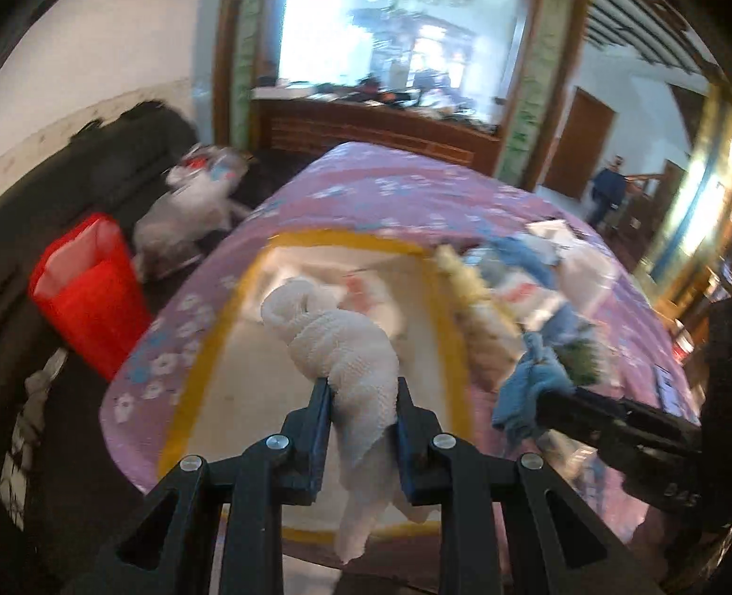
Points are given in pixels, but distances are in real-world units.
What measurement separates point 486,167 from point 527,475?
1.454m

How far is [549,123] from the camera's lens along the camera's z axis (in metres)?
1.038

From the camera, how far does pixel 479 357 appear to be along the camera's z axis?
0.269 m

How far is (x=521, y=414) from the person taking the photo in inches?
5.00

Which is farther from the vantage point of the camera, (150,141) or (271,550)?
(150,141)

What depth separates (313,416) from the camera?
0.292ft

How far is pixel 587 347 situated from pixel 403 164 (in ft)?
1.995

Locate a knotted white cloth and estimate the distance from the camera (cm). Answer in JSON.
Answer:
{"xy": [344, 342], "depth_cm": 12.6}

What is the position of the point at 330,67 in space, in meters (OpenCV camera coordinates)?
(-0.179, -1.216, 1.169)

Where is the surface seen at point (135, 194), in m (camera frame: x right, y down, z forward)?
(-0.859, -0.400, 0.784)

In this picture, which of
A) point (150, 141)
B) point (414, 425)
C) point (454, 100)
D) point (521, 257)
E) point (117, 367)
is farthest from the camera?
point (454, 100)

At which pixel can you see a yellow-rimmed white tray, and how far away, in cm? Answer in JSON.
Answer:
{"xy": [212, 342], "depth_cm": 20.4}

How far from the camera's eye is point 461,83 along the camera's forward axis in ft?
3.535

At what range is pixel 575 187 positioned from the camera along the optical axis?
3.440 m

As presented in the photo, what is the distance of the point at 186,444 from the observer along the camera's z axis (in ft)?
0.495

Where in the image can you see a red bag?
(84, 295)

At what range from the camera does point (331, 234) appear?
334 millimetres

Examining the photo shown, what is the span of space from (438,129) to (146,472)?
141.3 cm

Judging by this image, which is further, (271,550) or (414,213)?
(414,213)

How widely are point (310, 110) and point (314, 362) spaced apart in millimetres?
1384
